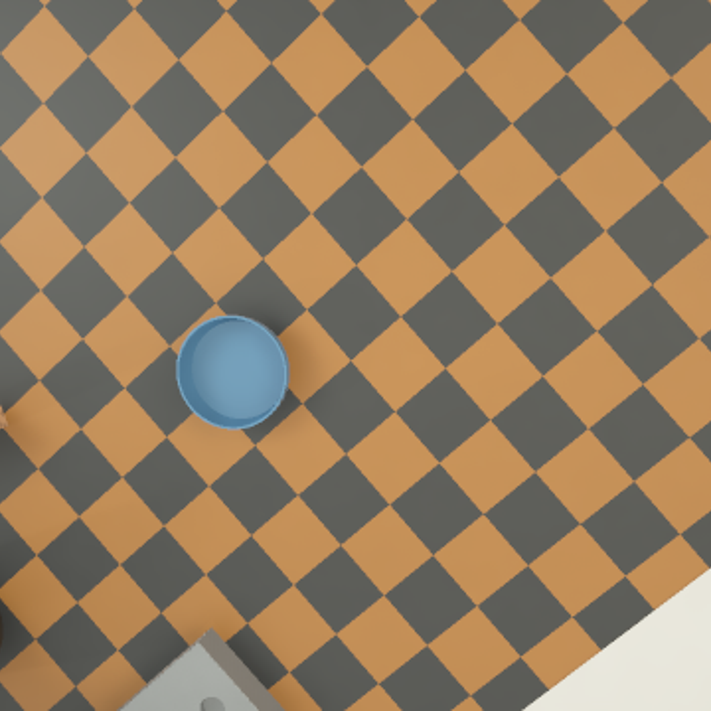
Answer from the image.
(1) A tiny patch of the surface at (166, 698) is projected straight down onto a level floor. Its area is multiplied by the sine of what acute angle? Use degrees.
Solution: 90
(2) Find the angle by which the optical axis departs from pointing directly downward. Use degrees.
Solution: 14
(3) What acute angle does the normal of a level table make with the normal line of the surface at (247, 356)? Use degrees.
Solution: 0
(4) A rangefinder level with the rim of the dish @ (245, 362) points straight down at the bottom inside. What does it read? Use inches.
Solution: 0.5
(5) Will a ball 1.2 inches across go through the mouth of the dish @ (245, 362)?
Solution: yes
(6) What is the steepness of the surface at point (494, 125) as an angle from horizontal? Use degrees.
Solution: 0
